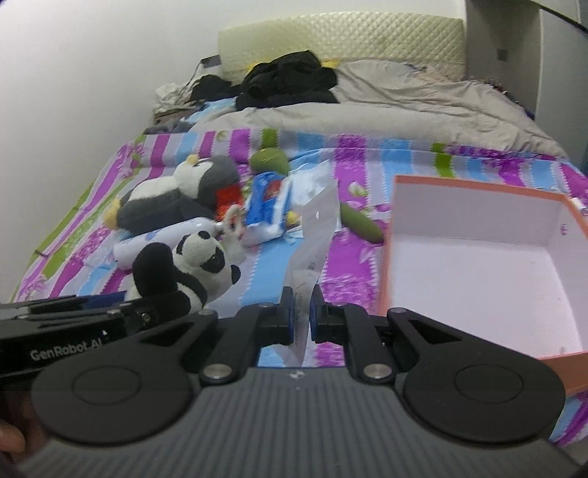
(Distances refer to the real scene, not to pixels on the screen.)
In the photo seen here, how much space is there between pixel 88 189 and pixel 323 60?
1651 mm

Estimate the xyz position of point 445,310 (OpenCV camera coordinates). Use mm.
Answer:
(201, 116, 325)

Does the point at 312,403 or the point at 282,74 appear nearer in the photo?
the point at 312,403

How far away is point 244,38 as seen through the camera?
1.64 metres

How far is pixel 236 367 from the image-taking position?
0.06 meters

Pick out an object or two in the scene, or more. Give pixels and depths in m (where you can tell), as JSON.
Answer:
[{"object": "thin clear plastic bag", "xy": [316, 228]}, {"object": "box", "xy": [478, 257], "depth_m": 0.385}]

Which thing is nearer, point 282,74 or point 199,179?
point 199,179

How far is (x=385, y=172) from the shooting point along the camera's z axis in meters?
0.62

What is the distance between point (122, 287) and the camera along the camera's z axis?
0.43 m

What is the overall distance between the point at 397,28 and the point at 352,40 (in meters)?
0.34

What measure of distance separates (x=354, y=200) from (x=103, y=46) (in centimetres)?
171.3

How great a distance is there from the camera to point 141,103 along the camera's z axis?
1527 mm

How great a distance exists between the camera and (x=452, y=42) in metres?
1.38

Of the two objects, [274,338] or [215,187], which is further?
[215,187]

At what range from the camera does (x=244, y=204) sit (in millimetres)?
584

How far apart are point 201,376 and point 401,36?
2.07m

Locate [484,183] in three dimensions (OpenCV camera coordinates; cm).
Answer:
(29.7, -6.9, 35.8)

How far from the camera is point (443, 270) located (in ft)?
1.25
